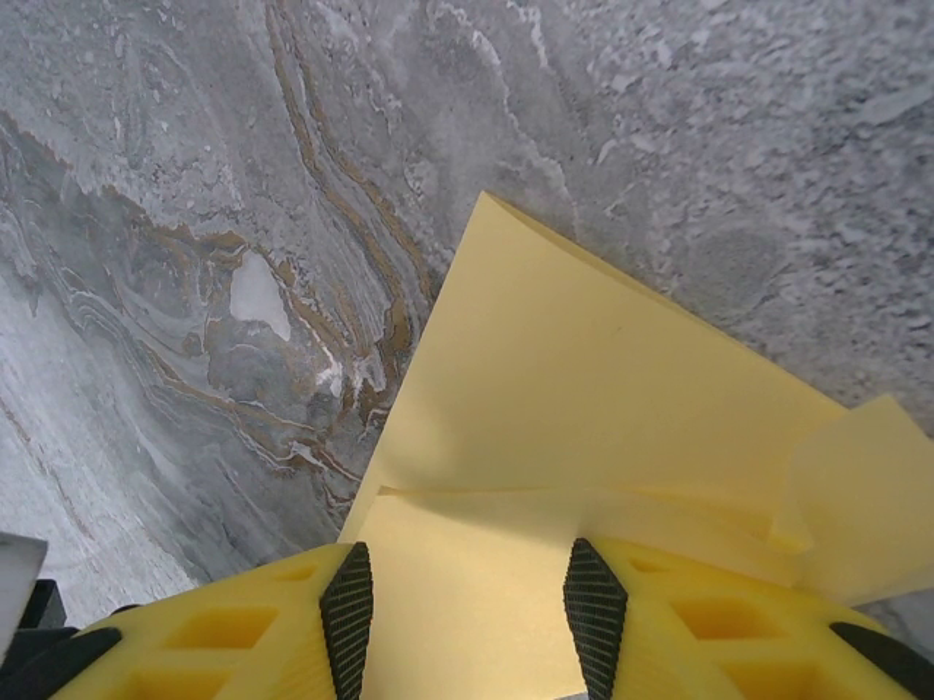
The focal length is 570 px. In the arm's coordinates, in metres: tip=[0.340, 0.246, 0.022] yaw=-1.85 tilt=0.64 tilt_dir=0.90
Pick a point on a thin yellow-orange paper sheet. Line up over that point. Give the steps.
Thin yellow-orange paper sheet: at (569, 407)
Going straight down, the gripper lands at: (503, 542)
Offset right in the image ≈ 0.012 m
Offset up in the image ≈ 0.026 m
Image right, in the arm's axes = (cos(yaw), sin(yaw)) = (cos(-1.85), sin(-1.85)) = (-0.276, -0.961)
Image up, in the arm's axes = (-sin(yaw), cos(yaw)) = (0.961, -0.276)
Move = offset right × image right + offset up × image up = 0.012 × (-0.276, -0.961) + 0.026 × (0.961, -0.276) = (0.022, -0.019) m
Goal = tip + move = (0.340, 0.246) + (0.022, -0.019) = (0.362, 0.227) m
Distance to move = √(0.022² + (-0.019)²) = 0.029 m
Lined up before the move (within 0.02 m)? 0.029 ≥ 0.02, so no
